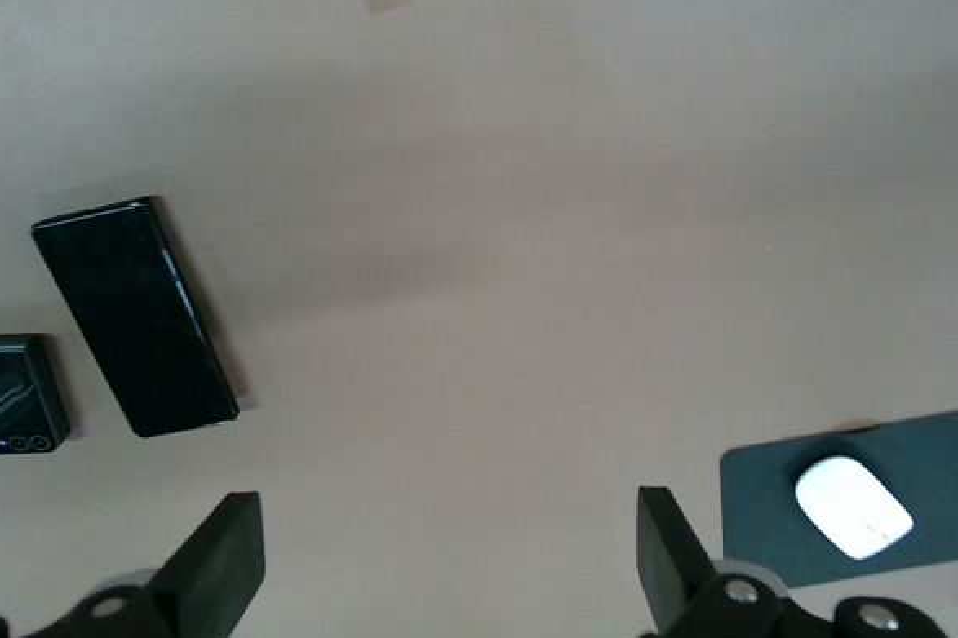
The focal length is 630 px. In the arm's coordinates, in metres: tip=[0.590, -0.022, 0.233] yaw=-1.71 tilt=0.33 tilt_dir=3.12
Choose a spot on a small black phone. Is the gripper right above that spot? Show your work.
Small black phone: pixel (12, 394)
Going straight down, the gripper lands at: (458, 204)
Gap right in the image ≈ -0.292 m
Gap up in the image ≈ -0.114 m
Image right, in the arm's axes = (cos(yaw), sin(yaw)) = (cos(-1.71), sin(-1.71)) = (-0.139, -0.990)
Image up, in the arm's axes = (-sin(yaw), cos(yaw)) = (0.990, -0.139)
Move = gap right × image right + gap up × image up = -0.292 × (-0.139, -0.990) + (-0.114) × (0.990, -0.139) = (-0.072, 0.305) m
Target = tip + move = (0.590, -0.022) + (-0.072, 0.305) = (0.518, 0.283) m
Distance to move = √((-0.072)² + 0.305²) = 0.313 m
Lined up (within 0.02 m)? 0.313 ≥ 0.02, so no
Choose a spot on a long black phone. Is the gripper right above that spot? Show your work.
Long black phone: pixel (134, 315)
Going straight down, the gripper lands at: (458, 204)
Gap right in the image ≈ -0.203 m
Gap up in the image ≈ -0.062 m
Image right, in the arm's axes = (cos(yaw), sin(yaw)) = (cos(-1.71), sin(-1.71)) = (-0.139, -0.990)
Image up, in the arm's axes = (-sin(yaw), cos(yaw)) = (0.990, -0.139)
Move = gap right × image right + gap up × image up = -0.203 × (-0.139, -0.990) + (-0.062) × (0.990, -0.139) = (-0.033, 0.210) m
Target = tip + move = (0.590, -0.022) + (-0.033, 0.210) = (0.557, 0.188) m
Distance to move = √((-0.033)² + 0.210²) = 0.213 m
Lined up (within 0.02 m)? 0.213 ≥ 0.02, so no
